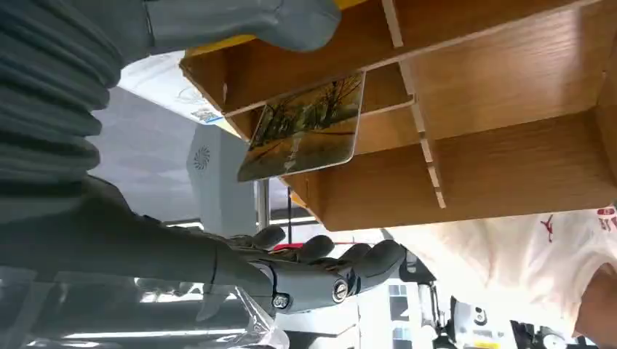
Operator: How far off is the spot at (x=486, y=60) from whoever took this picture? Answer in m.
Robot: About 0.182 m.
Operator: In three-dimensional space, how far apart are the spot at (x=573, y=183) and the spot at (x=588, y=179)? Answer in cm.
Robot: About 0.8 cm.
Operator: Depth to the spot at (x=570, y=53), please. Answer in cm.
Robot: About 17.2 cm.
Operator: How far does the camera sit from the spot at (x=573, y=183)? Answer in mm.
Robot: About 198 mm.
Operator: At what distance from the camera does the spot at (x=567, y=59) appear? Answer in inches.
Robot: About 6.9 in.
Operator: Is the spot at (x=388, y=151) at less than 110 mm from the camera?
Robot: No.
